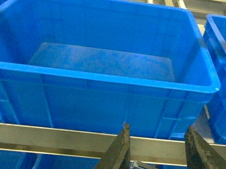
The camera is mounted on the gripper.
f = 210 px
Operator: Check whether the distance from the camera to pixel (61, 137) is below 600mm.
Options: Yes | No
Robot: Yes
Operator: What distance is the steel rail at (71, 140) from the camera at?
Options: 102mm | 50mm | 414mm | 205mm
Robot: 414mm
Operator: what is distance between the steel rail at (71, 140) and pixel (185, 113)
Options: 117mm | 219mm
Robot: 219mm
